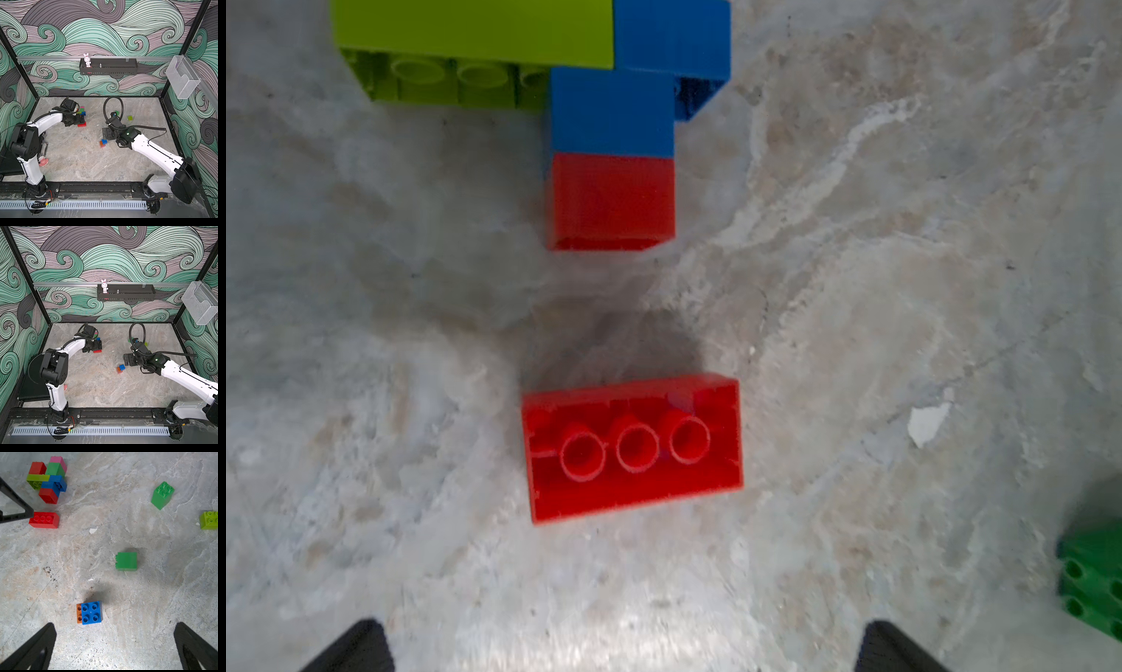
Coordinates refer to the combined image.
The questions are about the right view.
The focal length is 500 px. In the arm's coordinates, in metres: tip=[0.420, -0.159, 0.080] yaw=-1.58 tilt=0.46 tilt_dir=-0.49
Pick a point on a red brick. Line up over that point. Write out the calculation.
Red brick: at (633, 449)
Where the gripper would land: (585, 529)
Gap right in the picture ≈ 0.016 m
Gap up in the picture ≈ 0.019 m
Picture right, in the arm's axes = (cos(yaw), sin(yaw)) = (cos(-1.58), sin(-1.58)) = (-0.009, -1.000)
Picture up, in the arm's axes = (-sin(yaw), cos(yaw)) = (1.000, -0.009)
Move = gap right × picture right + gap up × picture up = 0.016 × (-0.009, -1.000) + 0.019 × (1.000, -0.009) = (0.019, -0.016) m
Goal = tip + move = (0.420, -0.159) + (0.019, -0.016) = (0.439, -0.175) m
Distance to move = √(0.019² + (-0.016)²) = 0.025 m
Lined up before the move (within 0.02 m)? 0.025 ≥ 0.02, so no
